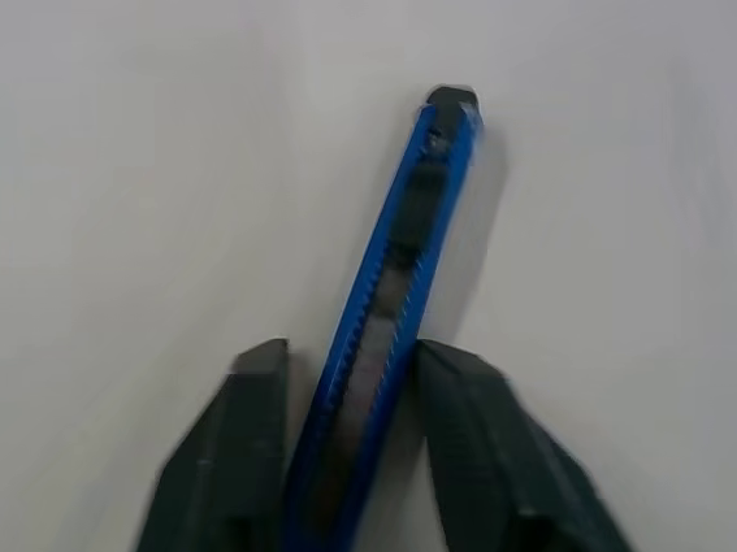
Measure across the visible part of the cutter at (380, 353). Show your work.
True span ≈ 1.4 cm
Opposite edges: (333, 339), (408, 362)
Span in the image = √((408 - 333)² + (362 - 339)²) = 78 px
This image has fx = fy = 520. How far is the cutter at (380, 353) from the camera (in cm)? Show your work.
Distance = focal length × true span / span in the image = 520 × 1.4 / 78 = 9.3 cm
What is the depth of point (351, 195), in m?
0.11
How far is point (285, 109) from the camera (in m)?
0.12
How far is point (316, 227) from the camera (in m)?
0.11
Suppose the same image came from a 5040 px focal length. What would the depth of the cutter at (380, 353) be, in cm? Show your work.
Distance = focal length × true span / span in the image = 5040 × 1.4 / 78 = 90.5 cm
